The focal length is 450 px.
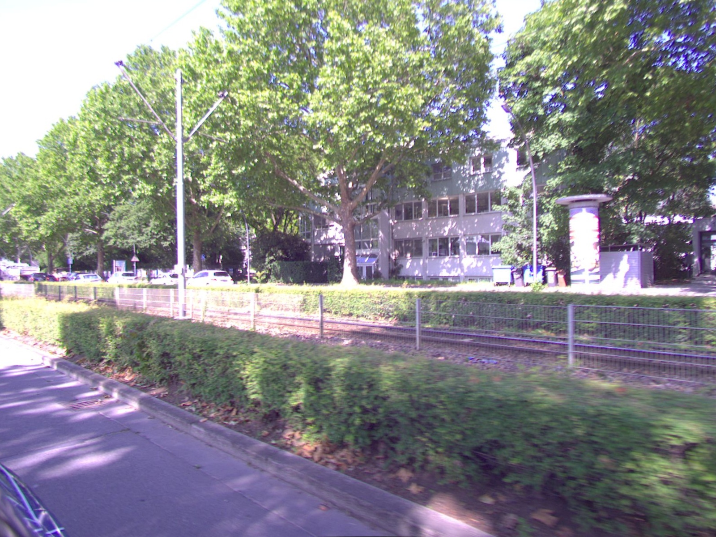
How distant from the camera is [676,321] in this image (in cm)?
769

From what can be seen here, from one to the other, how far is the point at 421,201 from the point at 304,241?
11887 mm

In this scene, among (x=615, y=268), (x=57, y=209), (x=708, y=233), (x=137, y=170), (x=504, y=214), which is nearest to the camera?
(x=615, y=268)

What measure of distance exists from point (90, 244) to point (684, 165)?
68230 mm

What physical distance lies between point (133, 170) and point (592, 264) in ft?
117

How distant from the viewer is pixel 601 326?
28.1ft

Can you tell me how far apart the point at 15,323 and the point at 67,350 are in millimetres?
3695

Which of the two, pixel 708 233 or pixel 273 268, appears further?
pixel 273 268

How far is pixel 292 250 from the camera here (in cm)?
4156

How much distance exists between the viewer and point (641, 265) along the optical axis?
21180 mm

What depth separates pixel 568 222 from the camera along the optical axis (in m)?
21.5

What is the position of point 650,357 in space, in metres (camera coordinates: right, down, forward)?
(4.61, 1.36, 6.86)

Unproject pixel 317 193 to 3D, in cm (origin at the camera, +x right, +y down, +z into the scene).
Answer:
(-313, -567, 3488)

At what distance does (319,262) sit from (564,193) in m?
23.5

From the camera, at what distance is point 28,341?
978cm

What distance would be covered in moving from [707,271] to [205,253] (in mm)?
48515

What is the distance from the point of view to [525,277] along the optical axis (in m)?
24.9

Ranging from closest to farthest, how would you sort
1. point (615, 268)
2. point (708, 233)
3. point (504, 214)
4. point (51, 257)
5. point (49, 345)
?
1. point (49, 345)
2. point (615, 268)
3. point (504, 214)
4. point (708, 233)
5. point (51, 257)

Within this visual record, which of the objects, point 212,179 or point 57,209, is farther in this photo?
point 57,209

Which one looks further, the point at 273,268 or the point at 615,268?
the point at 273,268

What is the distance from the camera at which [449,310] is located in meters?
10.9

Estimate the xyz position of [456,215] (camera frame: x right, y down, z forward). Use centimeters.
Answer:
(824, -432, 3700)

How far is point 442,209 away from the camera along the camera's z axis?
42626 millimetres
